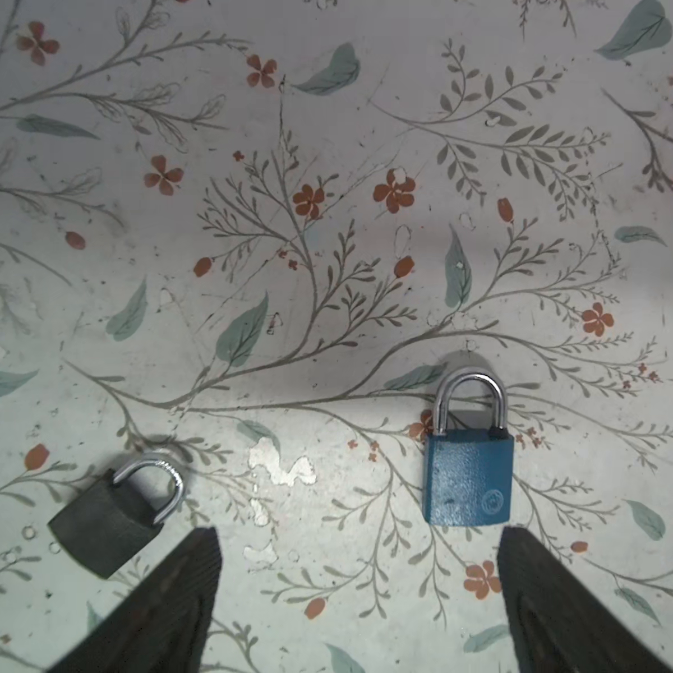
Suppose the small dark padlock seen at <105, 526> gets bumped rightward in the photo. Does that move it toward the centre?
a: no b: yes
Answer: b
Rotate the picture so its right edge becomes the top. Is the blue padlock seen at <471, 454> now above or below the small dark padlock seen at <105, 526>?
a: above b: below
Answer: a
